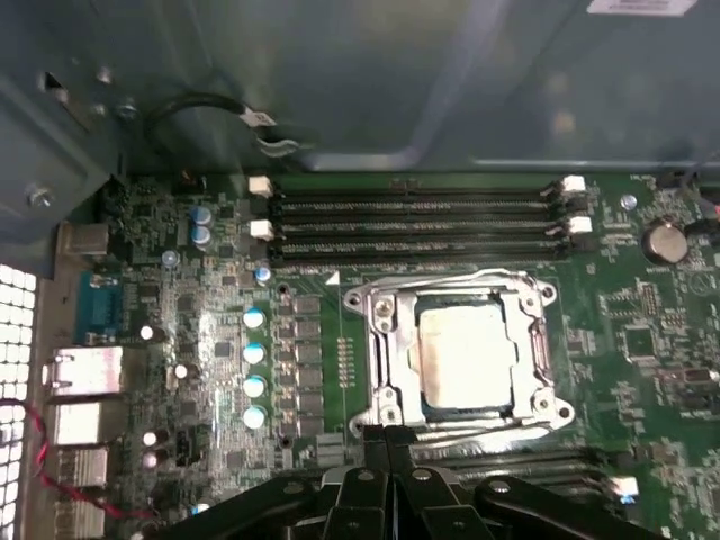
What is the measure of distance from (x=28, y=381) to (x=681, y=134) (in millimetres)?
283

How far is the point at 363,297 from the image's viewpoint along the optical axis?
20.4cm

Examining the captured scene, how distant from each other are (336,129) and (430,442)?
14.1 centimetres

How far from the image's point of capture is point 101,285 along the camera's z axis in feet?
0.62

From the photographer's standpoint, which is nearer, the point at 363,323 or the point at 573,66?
the point at 573,66

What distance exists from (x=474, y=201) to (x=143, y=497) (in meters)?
0.20

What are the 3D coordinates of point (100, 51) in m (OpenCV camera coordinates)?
(-0.076, -0.066, 0.131)

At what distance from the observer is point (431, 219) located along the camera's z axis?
0.21 meters

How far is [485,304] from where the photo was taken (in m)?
0.21

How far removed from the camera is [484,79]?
0.15 metres

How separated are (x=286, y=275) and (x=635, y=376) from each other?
17.3 centimetres

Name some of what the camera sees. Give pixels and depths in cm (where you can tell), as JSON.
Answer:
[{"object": "cpu cover", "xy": [388, 339], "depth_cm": 19.8}, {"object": "thin wire lever", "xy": [450, 278]}]

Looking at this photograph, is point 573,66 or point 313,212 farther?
point 313,212

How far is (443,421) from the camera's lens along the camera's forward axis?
19.5cm

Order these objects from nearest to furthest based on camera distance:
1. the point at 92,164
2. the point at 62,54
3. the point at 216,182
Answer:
the point at 62,54 < the point at 92,164 < the point at 216,182

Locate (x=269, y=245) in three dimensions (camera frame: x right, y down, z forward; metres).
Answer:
(-0.037, -0.012, 0.191)

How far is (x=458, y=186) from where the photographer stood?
8.67 inches

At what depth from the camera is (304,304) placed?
0.640ft
